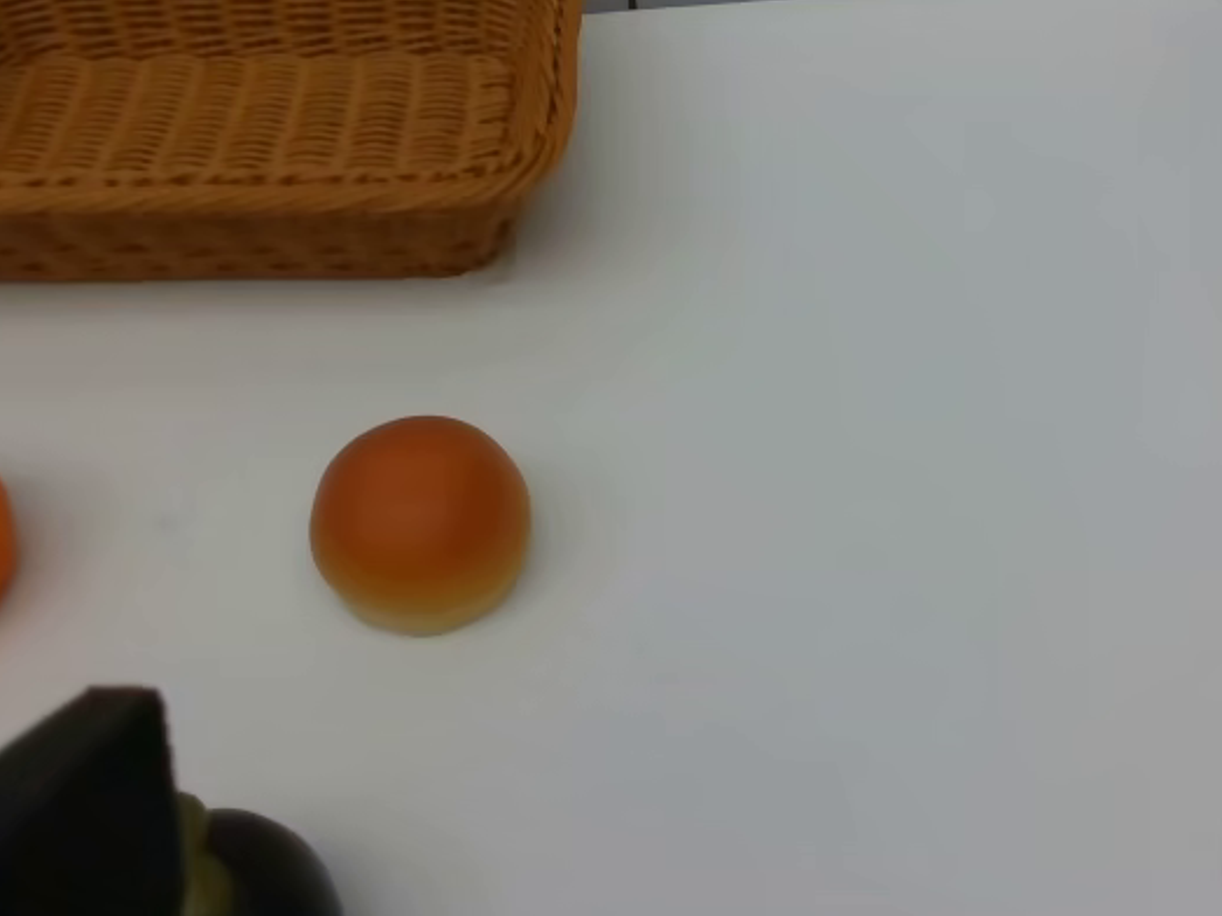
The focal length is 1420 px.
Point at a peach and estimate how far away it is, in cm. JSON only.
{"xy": [419, 522], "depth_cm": 41.2}
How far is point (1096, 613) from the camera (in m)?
0.446
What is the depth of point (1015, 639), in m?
0.440
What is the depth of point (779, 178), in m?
0.594
